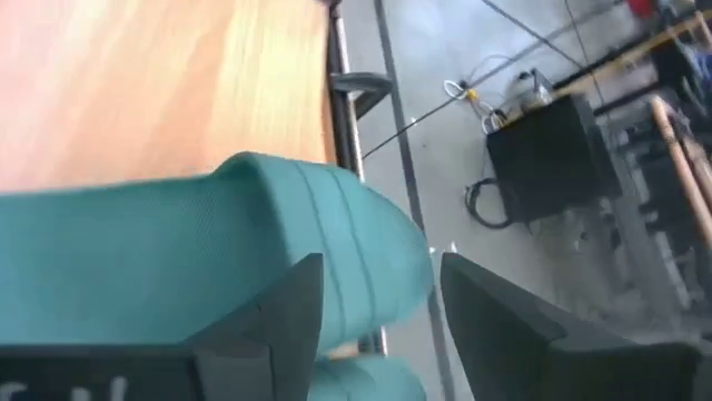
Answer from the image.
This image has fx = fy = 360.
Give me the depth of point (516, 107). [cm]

I'd estimate 270.3 centimetres.

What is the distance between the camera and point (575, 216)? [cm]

Roughly 249.3 centimetres.

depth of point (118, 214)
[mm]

Roughly 146 millimetres from the viewpoint.

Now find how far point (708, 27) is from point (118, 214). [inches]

Roughly 108.9 inches.

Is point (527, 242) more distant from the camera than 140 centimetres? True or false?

true

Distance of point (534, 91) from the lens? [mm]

Somewhere near 2823 millimetres.

